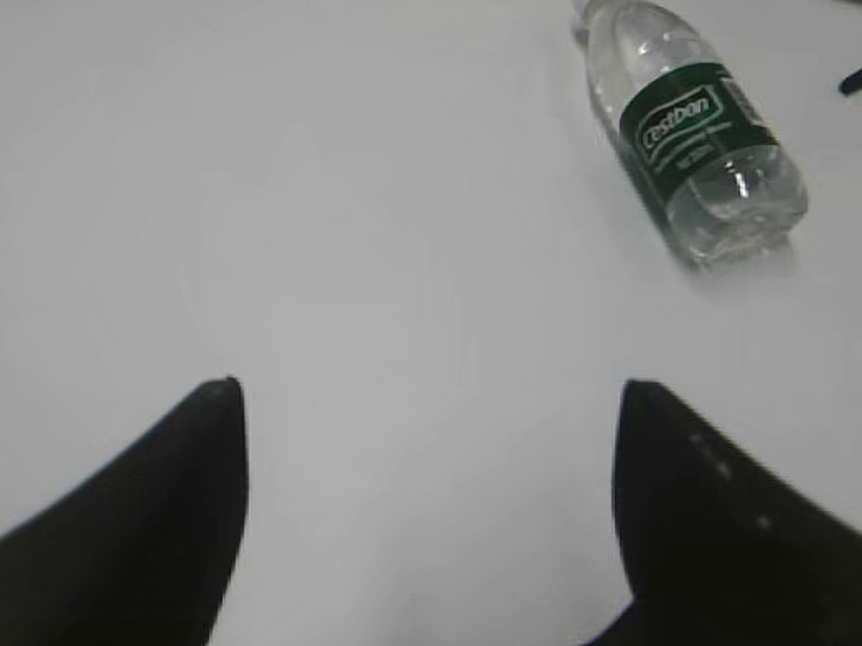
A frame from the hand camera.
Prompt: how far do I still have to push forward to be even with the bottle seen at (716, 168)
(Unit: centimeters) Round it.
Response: 25 centimeters

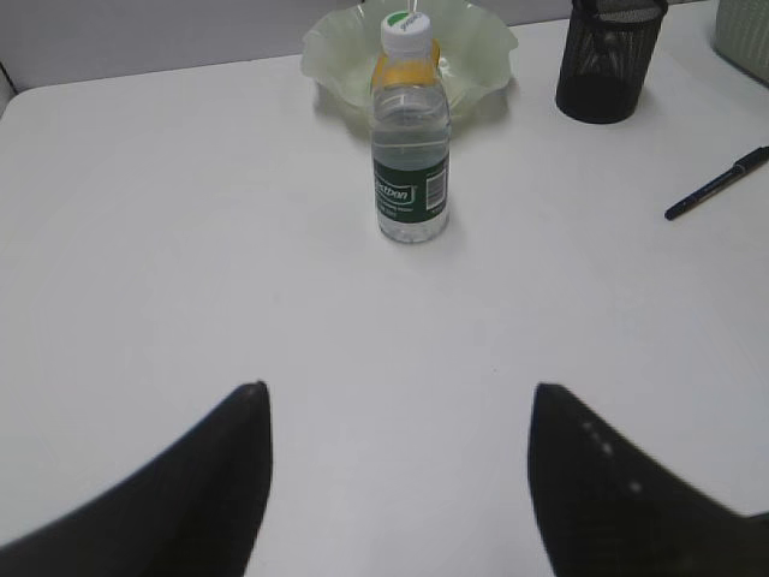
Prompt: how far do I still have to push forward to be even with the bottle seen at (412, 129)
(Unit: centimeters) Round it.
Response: 31 centimeters

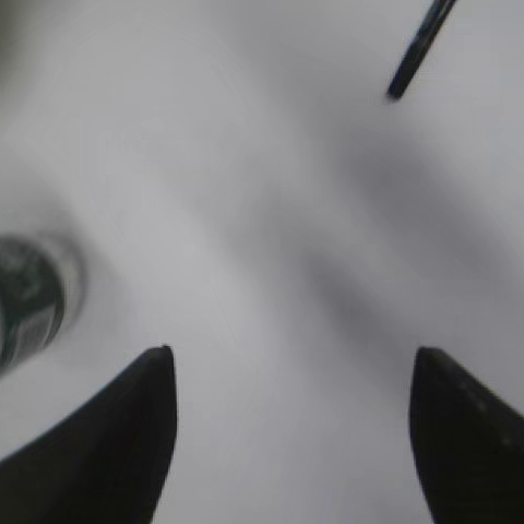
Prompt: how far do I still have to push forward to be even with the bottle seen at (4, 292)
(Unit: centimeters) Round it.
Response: 10 centimeters

